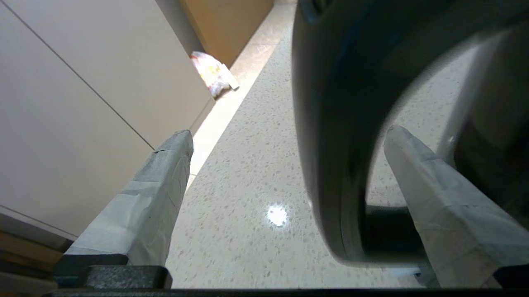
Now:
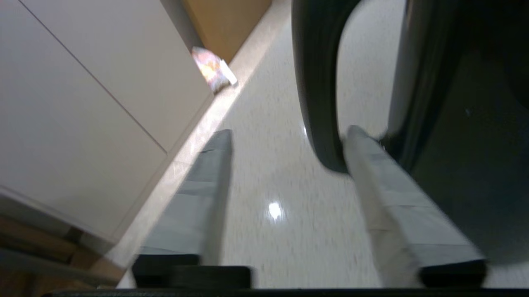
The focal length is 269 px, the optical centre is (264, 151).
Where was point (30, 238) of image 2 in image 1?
[22, 251]
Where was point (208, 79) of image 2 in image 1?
[208, 84]
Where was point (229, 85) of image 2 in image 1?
[230, 90]
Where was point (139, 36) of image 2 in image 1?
[136, 42]
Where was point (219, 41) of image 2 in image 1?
[219, 45]
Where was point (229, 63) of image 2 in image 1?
[230, 68]
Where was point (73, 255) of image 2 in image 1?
hidden
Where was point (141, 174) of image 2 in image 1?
hidden
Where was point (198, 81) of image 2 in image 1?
[197, 87]
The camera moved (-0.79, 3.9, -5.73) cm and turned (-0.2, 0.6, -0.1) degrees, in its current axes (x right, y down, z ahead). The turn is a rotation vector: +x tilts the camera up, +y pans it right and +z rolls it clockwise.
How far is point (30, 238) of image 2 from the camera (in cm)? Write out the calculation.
In image 1: (22, 251)
Lens distortion: small
Without the rotation = (22, 251) rotated by (0.2, -0.6, 0.1) degrees = (17, 250)
Parallax in x = 17 - 30 = -13 px
Pixels from centre = 17 - 264 = -247 px
Depth = (focal length * move right - pixels from centre * move ahead) / parallax = (269 * (-0.79) - (-247) * (-5.73)) / (-13) = (-212.51 - 1415.31) / (-13) = -1627.82 / (-13) = 125.2 cm
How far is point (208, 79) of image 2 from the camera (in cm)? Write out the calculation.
In image 1: (208, 84)
Lens distortion: small
Without the rotation = (208, 84) rotated by (0.2, -0.6, 0.1) degrees = (205, 83)
Parallax in y = 83 - 79 = 4 px, too small to triangulate
Estimated depth ~ 185.1 cm
